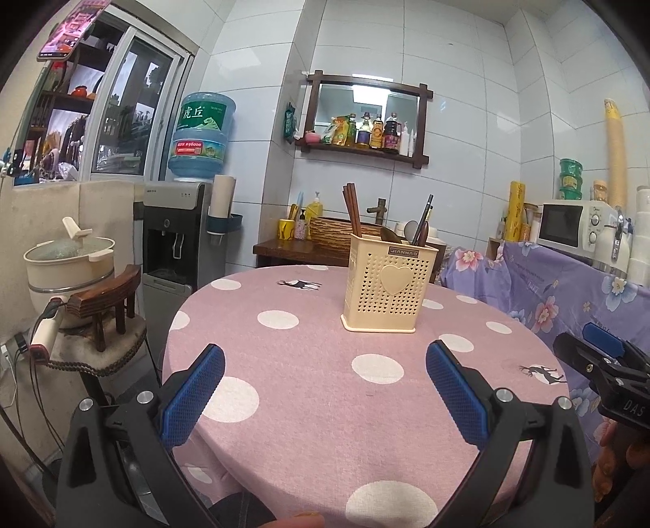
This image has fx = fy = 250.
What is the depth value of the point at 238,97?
959 mm
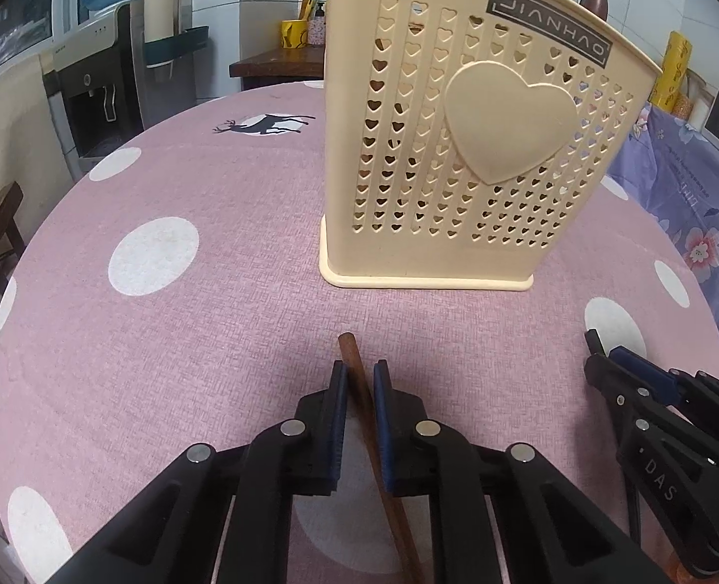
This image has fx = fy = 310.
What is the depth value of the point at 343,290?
161 mm
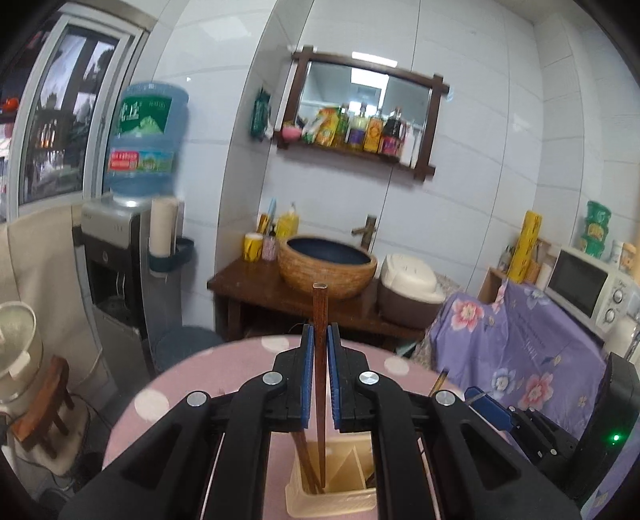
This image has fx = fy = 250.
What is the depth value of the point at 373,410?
65 mm
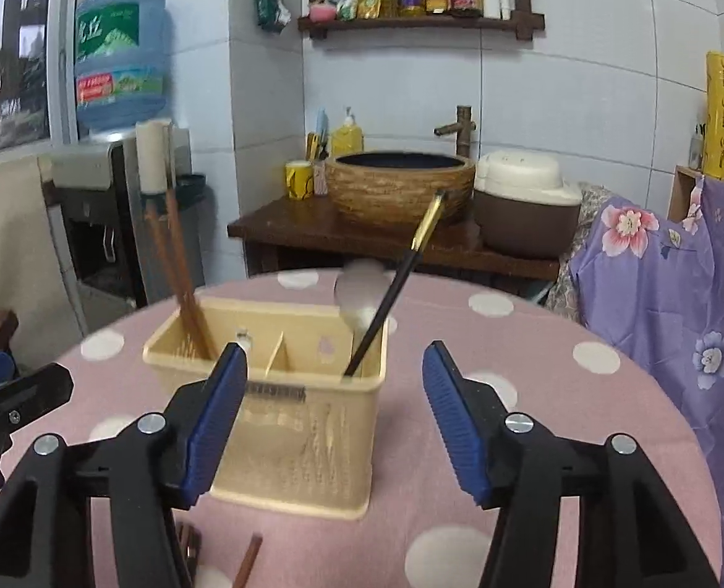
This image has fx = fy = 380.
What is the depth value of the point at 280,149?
1097 mm
